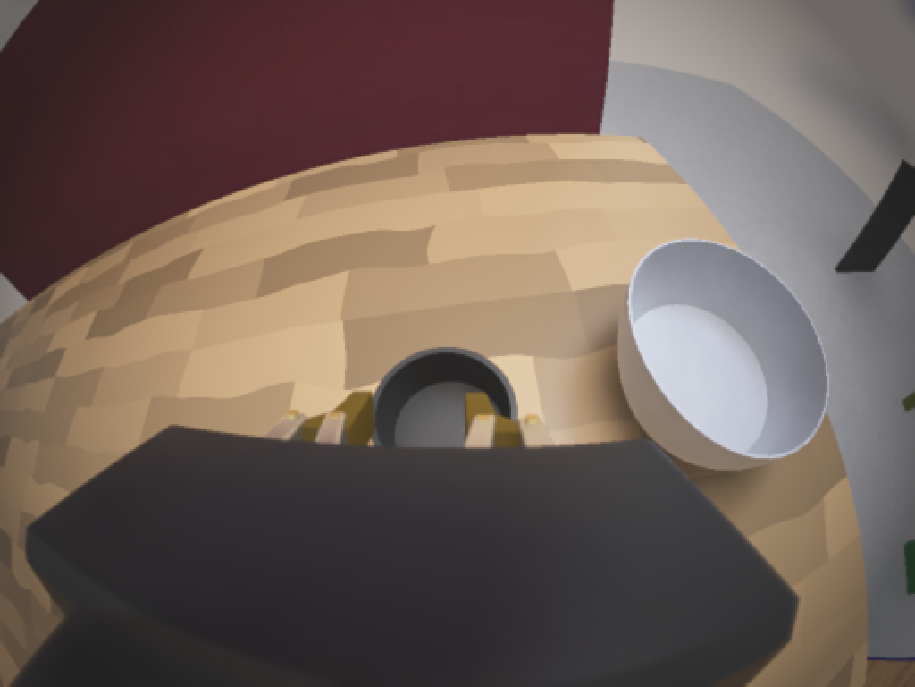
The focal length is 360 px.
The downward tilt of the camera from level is 57 deg.
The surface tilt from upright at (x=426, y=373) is 6 deg.
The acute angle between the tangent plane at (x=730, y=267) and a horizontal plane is 85 deg.
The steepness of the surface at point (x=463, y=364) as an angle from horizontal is 85 deg.
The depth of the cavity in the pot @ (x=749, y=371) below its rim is 2.1 inches.
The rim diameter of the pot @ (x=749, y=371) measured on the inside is 5.6 inches.
